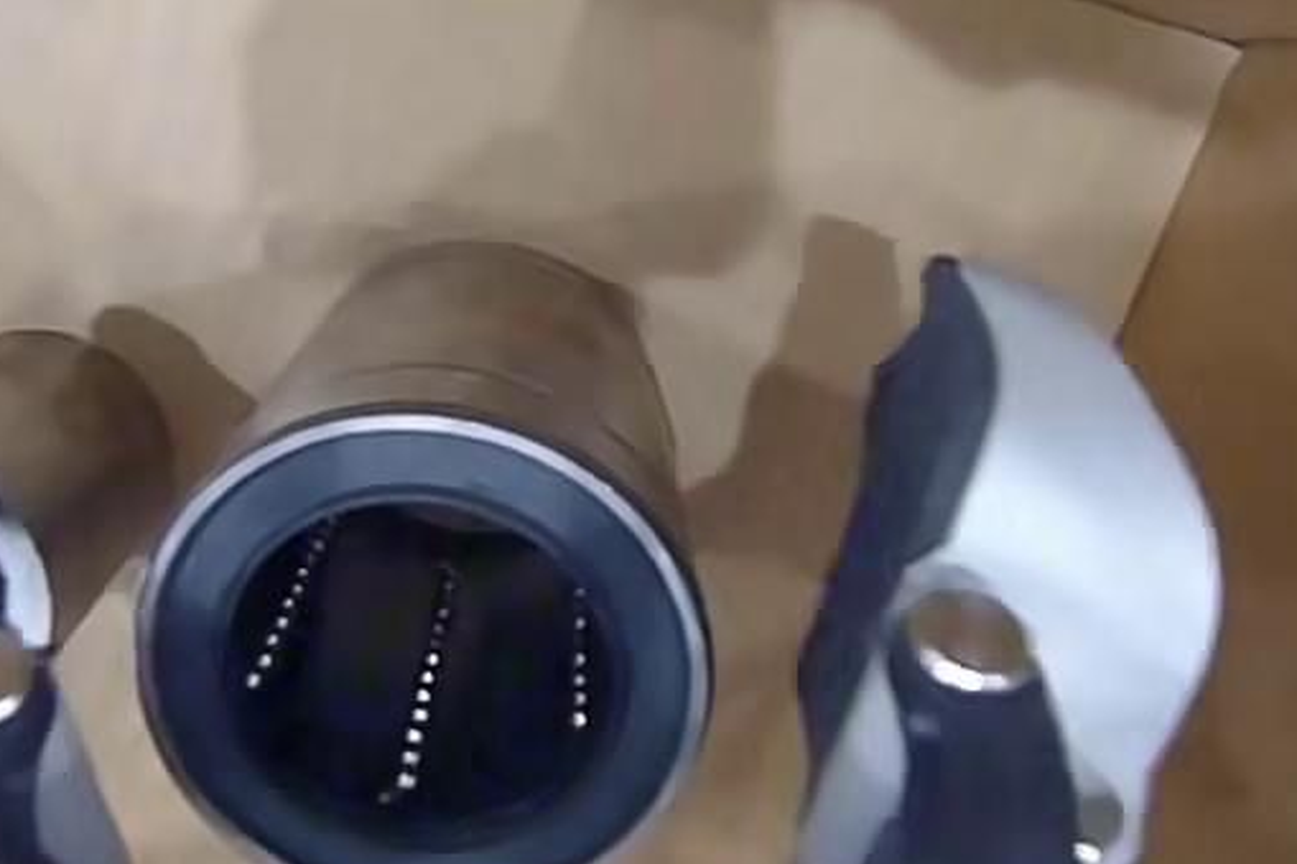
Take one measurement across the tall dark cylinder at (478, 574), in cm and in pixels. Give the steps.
True span ≈ 4.7 cm
Opposite edges: (139, 638), (683, 537)
Span in pixels = √((683 − 139)² + (638 − 537)²) = 553 px
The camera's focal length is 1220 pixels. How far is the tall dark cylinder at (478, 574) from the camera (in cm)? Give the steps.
Distance from the camera = focal length × true span / span in pixels = 1220 × 4.7 / 553 = 10.4 cm
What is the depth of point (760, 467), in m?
0.171
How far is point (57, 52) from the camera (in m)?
0.159
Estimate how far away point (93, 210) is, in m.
0.165
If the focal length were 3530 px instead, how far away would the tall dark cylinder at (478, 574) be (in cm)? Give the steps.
Distance from the camera = focal length × true span / span in pixels = 3530 × 4.7 / 553 = 30.0 cm
